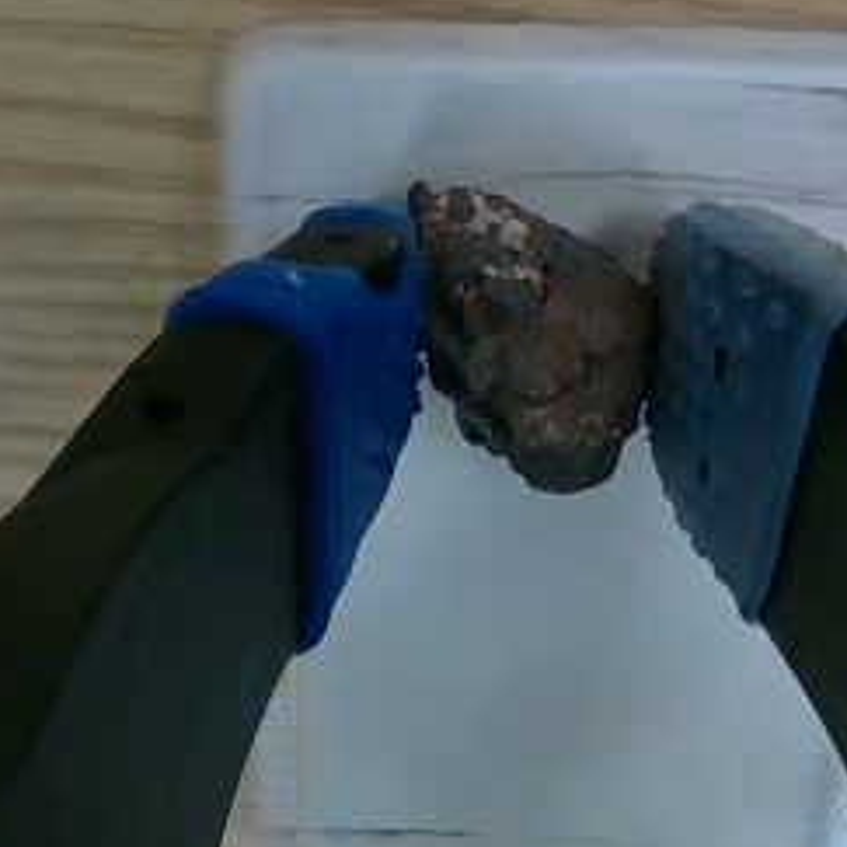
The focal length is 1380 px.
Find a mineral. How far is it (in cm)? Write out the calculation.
Location: (528, 350)
Edges: (420, 338), (650, 338)
Span in the image = 650 - 420 = 230 px
Physical span: about 2.2 cm
Depth = focal length * physical span / span in the image = 1380 * 2.2 / 230 = 13.2 cm
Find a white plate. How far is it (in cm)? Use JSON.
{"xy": [566, 688], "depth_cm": 14.2}
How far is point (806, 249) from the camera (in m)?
0.114
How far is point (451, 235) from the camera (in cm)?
12.5
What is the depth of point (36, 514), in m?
0.086
